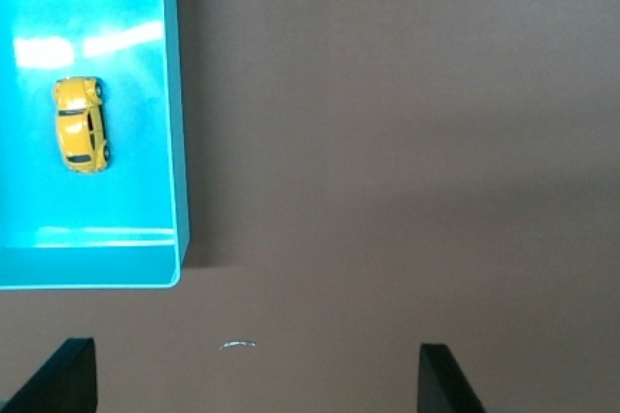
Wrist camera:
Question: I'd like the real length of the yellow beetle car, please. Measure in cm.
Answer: Approximately 10.4 centimetres.

